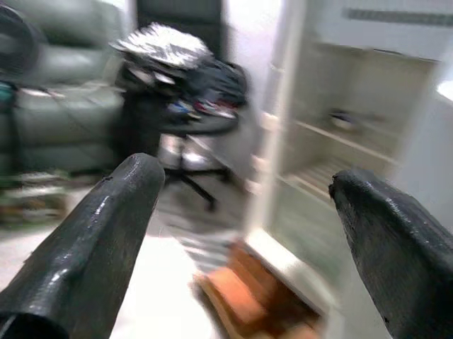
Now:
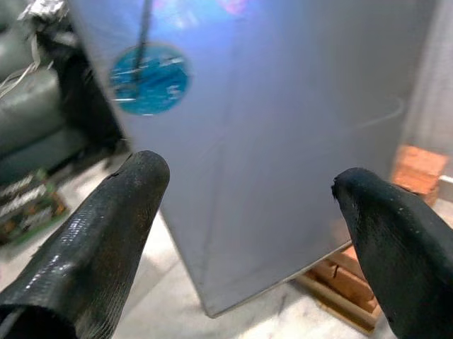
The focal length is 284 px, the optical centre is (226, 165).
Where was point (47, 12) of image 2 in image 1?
[139, 52]
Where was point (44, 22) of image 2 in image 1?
[134, 59]
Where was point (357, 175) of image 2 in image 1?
on the gripper
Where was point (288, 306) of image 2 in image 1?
out of view
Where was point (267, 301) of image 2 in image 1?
out of view
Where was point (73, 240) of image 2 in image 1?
on the gripper
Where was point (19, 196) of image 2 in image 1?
[36, 187]
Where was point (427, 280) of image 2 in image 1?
on the gripper
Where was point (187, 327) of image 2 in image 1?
out of view
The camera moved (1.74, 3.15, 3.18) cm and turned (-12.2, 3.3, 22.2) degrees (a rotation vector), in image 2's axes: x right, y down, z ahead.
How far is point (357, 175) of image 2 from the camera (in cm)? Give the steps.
Same point in image 1: it moves with the camera, so can't triangulate
Estimated depth ≈ 9.2 cm
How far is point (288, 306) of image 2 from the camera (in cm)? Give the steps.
Same point in image 1: out of view, so can't triangulate
Estimated depth ≈ 80.2 cm
